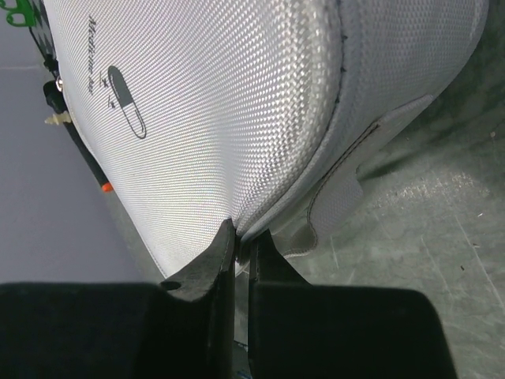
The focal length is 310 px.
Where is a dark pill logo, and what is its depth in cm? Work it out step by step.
Position in the image: (116, 79)
Edges: (109, 66), (143, 138)
Apparent size = √((143 - 109)² + (138 - 66)²) = 80 px
Physical size ≈ 4.0 cm
Depth = focal length × physical size / apparent size = 310 × 4.0 / 80 = 15.5 cm
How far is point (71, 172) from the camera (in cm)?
79.3
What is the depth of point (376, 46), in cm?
7.3
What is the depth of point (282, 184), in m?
0.091
